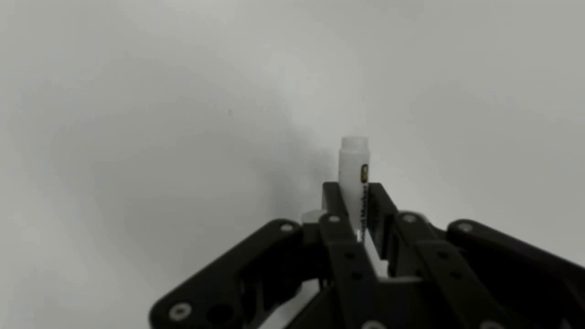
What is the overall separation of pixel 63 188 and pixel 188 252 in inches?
3.20

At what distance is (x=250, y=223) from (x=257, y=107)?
7.2cm

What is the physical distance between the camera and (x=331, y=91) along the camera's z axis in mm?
209

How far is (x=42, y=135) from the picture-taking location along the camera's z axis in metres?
0.193

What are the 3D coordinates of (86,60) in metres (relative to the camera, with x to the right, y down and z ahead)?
(-0.119, -0.061, 0.192)

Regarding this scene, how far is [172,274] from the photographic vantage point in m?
0.206

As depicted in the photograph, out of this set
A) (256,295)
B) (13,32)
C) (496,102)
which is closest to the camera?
(256,295)

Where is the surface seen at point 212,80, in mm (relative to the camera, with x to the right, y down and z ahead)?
(-49, -51, 201)

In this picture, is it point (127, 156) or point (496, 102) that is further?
point (496, 102)

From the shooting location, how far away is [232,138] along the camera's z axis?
20.4 centimetres

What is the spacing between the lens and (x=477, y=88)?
21.9 cm

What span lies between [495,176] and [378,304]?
0.188 metres

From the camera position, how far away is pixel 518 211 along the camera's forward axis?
8.97 inches

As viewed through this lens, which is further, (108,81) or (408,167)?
(408,167)

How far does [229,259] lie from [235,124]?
0.116 metres

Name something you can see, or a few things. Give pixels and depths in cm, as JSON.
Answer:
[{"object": "whitish marker", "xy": [354, 167], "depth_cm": 16.0}]

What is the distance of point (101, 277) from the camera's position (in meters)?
0.202

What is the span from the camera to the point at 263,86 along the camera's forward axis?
204 millimetres
